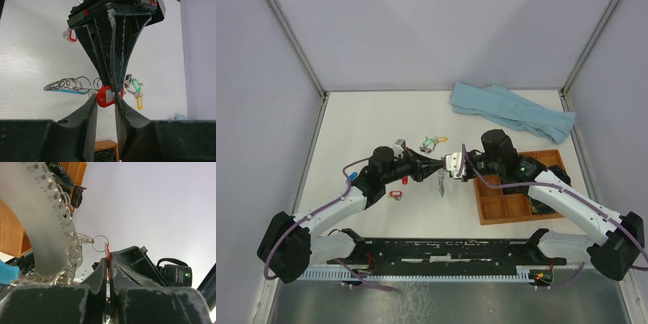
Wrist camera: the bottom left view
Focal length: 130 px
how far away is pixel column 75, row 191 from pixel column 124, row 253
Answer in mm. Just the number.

381

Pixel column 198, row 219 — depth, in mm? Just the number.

710

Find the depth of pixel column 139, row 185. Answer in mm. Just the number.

676

